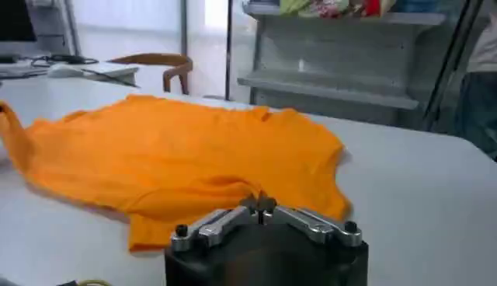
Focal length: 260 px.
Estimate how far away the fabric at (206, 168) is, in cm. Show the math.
True span ≈ 44.3 cm
Endpoints: (27, 179), (337, 161)
Apparent span = √((337 − 27)² + (179 − 161)²) = 311 px
Depth = focal length × true span / apparent span = 260 × 44.3 / 311 = 37.0 cm
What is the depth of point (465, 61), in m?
1.031
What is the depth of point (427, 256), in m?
0.254
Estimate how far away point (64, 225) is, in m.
0.264
